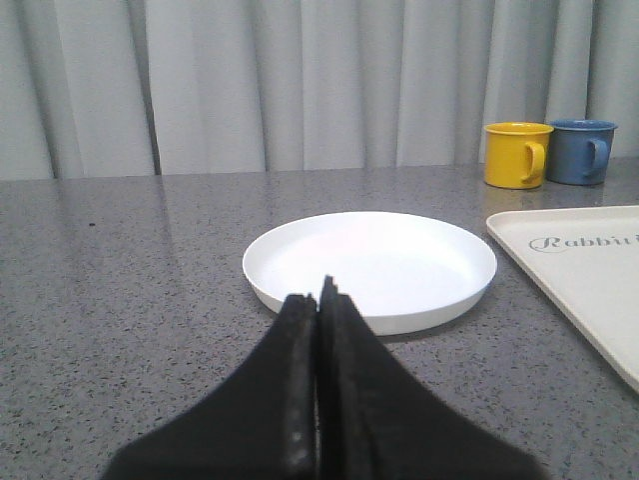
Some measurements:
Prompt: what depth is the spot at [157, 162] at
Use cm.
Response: 73.4 cm

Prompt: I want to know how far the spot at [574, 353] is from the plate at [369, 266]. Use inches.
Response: 6.3 in

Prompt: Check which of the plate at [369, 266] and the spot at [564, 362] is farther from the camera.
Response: the plate at [369, 266]

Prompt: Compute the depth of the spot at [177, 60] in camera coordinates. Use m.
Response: 0.663 m

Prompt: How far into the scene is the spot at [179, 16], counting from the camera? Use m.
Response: 0.643 m

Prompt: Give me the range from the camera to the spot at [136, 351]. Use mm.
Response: 295 mm

